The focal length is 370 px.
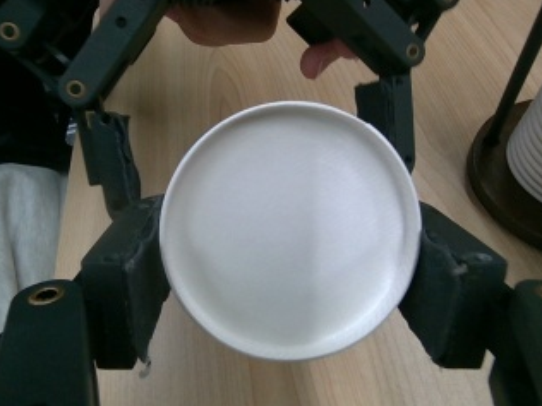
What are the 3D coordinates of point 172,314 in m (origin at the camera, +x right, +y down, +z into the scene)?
(-0.056, 0.063, 0.206)

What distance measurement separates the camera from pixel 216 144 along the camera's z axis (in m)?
0.079

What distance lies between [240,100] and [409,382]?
8.57 inches

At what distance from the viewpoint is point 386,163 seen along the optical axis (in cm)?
8.1

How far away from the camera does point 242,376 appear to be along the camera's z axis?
18.5cm

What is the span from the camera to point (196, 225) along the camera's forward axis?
8.0 centimetres

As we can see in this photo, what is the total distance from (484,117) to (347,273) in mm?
222

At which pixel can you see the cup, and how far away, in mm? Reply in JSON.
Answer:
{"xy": [290, 228], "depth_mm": 81}

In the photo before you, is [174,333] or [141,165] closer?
[174,333]

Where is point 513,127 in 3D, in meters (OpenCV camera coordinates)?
(0.142, -0.044, 0.229)

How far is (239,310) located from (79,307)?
0.033 meters

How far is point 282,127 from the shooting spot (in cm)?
7.9

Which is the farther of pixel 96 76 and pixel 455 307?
pixel 96 76

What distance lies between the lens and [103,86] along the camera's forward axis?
0.110 m

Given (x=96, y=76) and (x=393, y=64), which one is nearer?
(x=96, y=76)

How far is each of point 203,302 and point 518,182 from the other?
0.200 meters

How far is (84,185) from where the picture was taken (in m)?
0.264

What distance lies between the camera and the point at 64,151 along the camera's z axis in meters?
0.305
